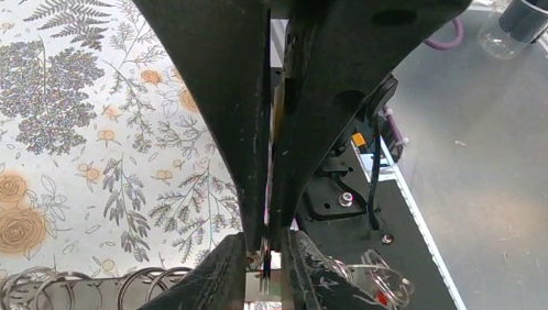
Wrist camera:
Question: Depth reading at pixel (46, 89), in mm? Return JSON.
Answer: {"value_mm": 461}

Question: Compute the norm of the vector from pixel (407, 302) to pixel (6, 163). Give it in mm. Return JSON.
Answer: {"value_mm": 364}

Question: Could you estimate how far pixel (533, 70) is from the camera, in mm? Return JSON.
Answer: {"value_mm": 714}

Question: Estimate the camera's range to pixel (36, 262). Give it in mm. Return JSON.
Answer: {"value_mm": 354}

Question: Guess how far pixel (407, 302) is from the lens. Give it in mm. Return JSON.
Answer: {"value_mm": 399}

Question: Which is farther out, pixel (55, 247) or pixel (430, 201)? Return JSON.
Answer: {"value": "pixel (430, 201)"}

